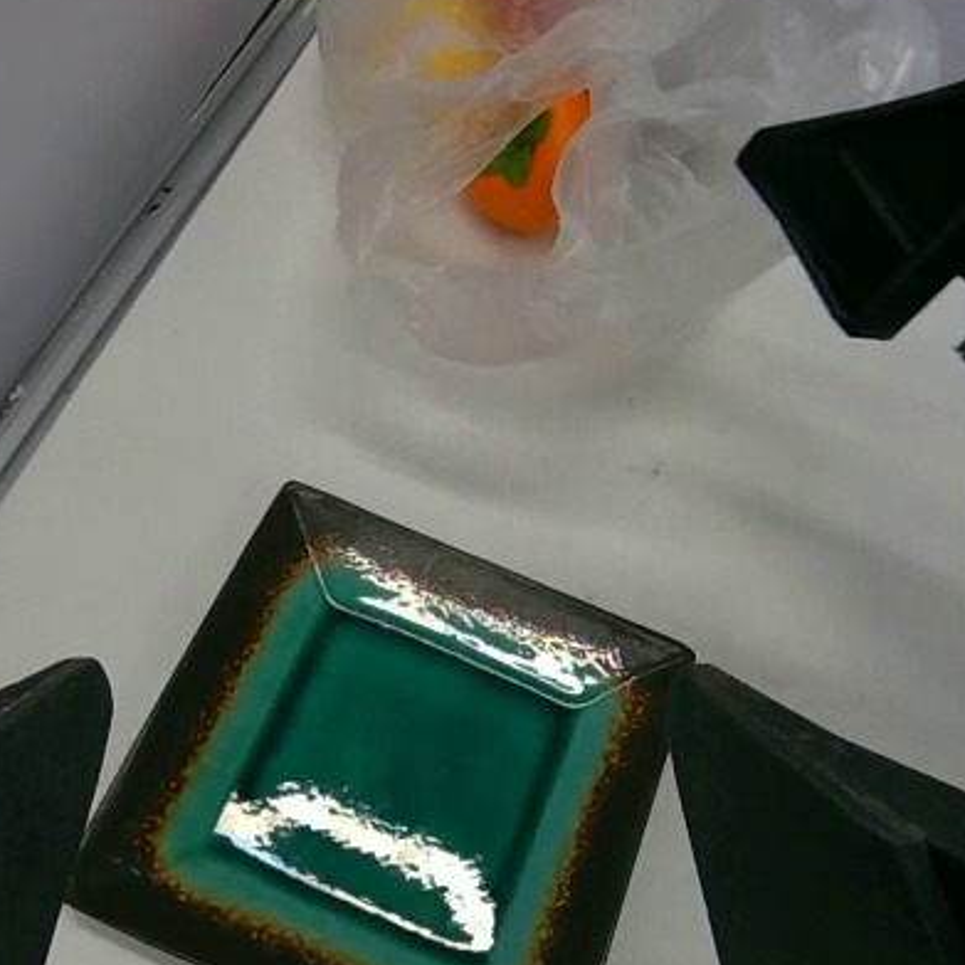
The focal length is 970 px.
the translucent plastic bag at pixel (447, 55) separation from fingertips - 39.7 centimeters
